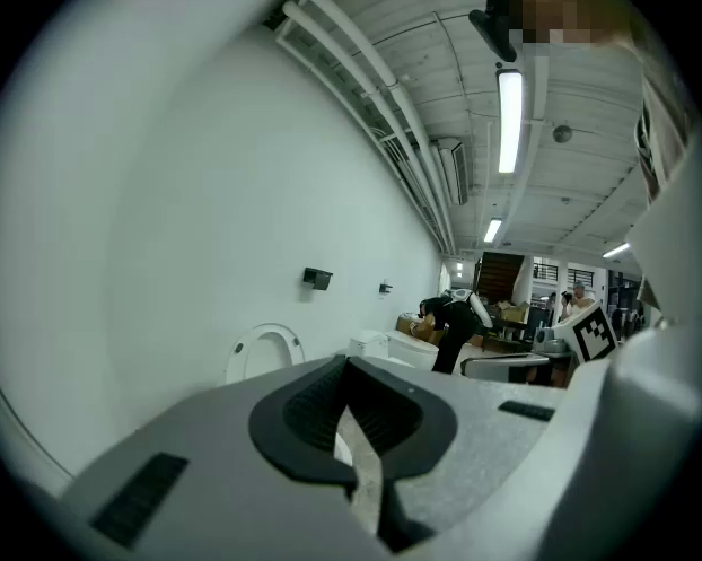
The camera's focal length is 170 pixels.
What is the Euclidean distance between the upright seat seen at <262, 351> and the spot at <254, 148>?
Answer: approximately 1.0 m
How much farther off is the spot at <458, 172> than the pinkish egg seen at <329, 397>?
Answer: can't see any pinkish egg
What's the distance from my viewpoint to the spot at <410, 128>?
Answer: approximately 1.2 m
I'd like the distance from the camera to the spot at <433, 291>.
Answer: approximately 5.0 m
